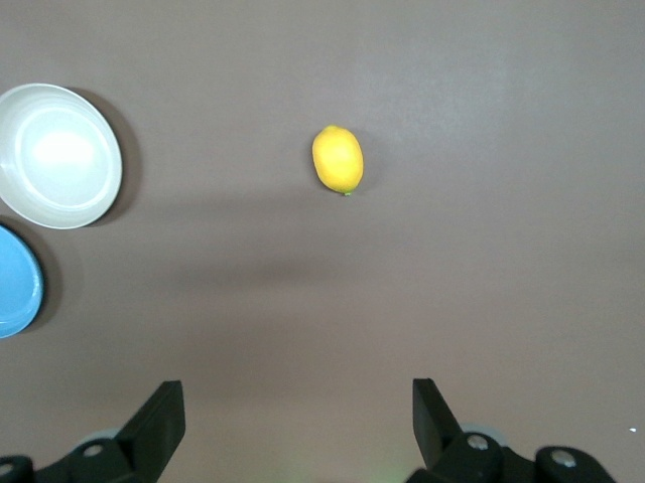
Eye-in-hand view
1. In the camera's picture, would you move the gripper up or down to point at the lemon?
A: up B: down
A: up
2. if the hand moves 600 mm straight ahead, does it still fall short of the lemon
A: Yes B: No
B: No
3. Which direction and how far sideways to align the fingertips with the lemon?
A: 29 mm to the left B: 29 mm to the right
B: 29 mm to the right
